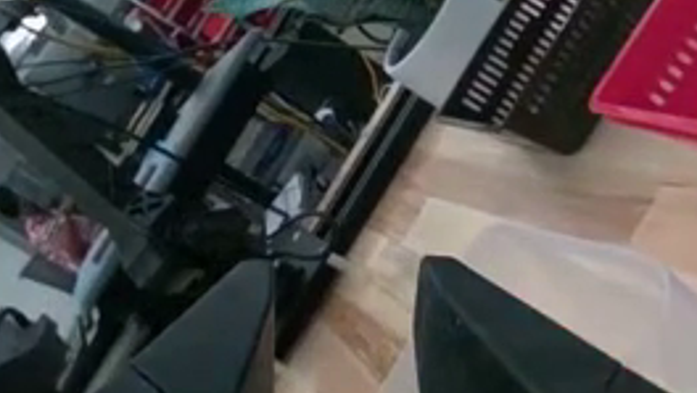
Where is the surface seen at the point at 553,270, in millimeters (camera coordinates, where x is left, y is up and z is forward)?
(-104, -37, 457)

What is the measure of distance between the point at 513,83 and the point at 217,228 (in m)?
0.314

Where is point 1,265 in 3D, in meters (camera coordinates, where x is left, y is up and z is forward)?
(1.478, -0.293, 3.544)

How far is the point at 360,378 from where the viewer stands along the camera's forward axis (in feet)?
1.977

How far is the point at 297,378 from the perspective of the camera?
2.339ft

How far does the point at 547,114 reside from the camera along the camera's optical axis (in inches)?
19.95

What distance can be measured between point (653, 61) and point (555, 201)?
128 millimetres

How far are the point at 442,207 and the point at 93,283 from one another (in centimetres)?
78.2

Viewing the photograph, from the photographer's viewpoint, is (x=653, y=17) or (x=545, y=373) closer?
(x=545, y=373)

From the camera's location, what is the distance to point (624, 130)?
469 millimetres

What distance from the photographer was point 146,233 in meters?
0.723

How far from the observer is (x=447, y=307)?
9.1 cm

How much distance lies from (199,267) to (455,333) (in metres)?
0.696

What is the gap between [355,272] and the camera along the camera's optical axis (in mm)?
741

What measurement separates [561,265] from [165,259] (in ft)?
1.261

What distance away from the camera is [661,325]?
36.4 cm

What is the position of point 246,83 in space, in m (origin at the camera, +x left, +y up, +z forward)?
(0.164, 0.182, 1.360)

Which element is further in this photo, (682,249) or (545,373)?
(682,249)

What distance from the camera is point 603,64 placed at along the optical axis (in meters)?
0.512

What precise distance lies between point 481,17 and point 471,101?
0.383 feet
